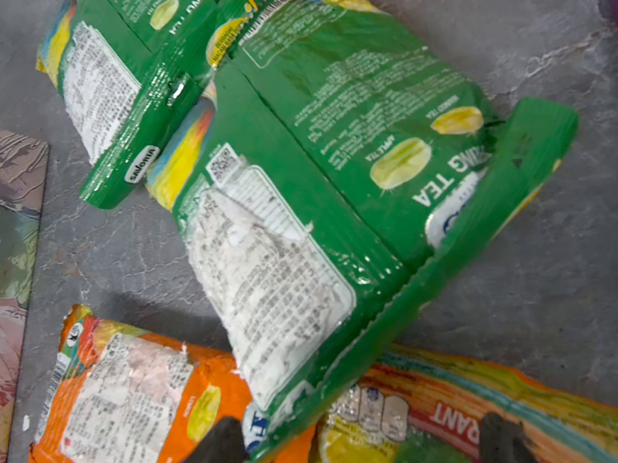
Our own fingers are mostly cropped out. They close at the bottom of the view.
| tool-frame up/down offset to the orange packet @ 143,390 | 4.0 centimetres down |
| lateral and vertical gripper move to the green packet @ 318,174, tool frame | 1.0 centimetres left / 4.7 centimetres up |
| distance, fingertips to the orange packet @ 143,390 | 10.7 centimetres |
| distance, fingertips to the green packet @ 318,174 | 7.0 centimetres |
